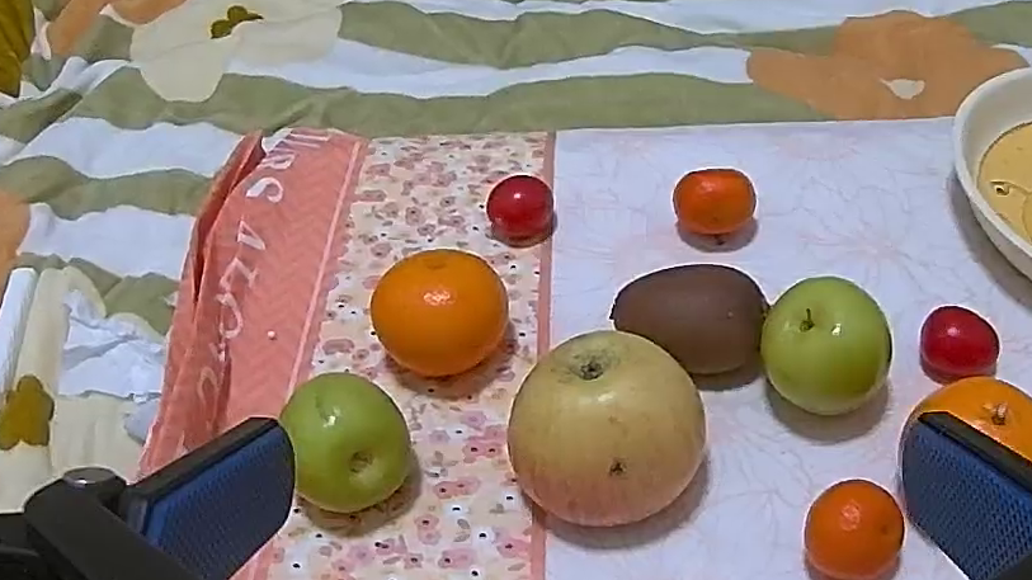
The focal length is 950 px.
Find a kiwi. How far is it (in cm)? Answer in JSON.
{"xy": [701, 311], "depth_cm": 38.2}
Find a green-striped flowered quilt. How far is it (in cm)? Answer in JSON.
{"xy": [52, 59], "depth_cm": 98.5}
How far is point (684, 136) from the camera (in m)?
0.525
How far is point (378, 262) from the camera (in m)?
0.460
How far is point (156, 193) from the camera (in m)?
0.810
